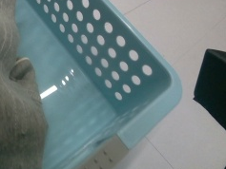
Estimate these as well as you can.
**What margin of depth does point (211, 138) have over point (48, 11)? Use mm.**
About 31 mm.

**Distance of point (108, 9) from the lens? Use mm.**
About 153 mm.

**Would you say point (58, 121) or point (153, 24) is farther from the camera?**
Point (153, 24).

